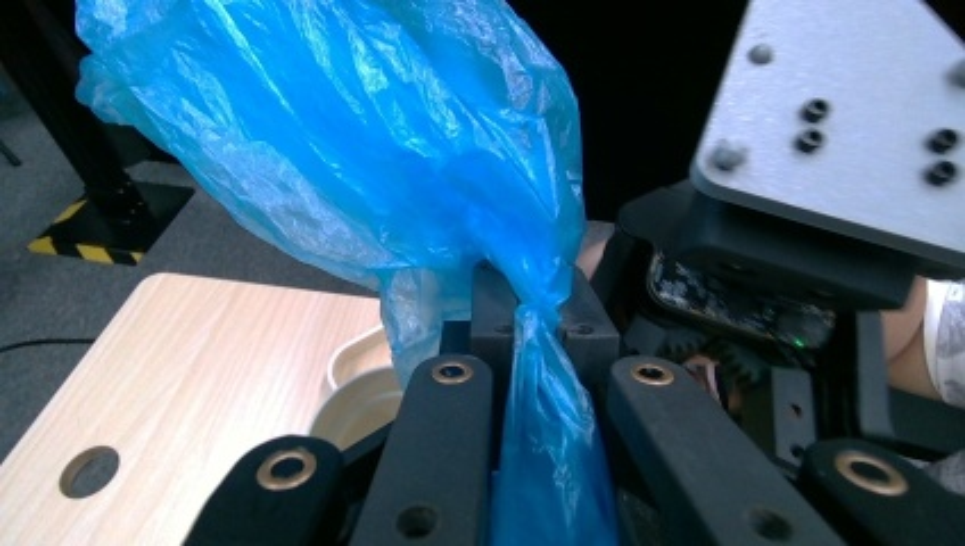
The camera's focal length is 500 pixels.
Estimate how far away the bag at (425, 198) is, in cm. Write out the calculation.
Actual span ≈ 6.9 cm
Opposite edges: (343, 276), (563, 71)
Span in pixels = √((563 − 343)² + (276 − 71)²) = 301 px
Depth = focal length × actual span / span in pixels = 500 × 6.9 / 301 = 11.5 cm
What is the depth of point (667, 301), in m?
0.133
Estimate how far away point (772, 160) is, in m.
0.096
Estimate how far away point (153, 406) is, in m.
0.519
